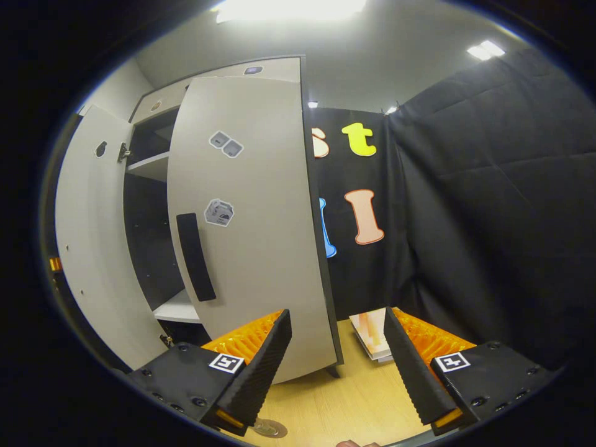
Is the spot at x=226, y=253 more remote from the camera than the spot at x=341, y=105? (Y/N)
N.

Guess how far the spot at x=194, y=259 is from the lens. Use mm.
314

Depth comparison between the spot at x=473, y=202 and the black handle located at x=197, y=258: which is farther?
spot at x=473, y=202

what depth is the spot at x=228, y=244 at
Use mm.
348

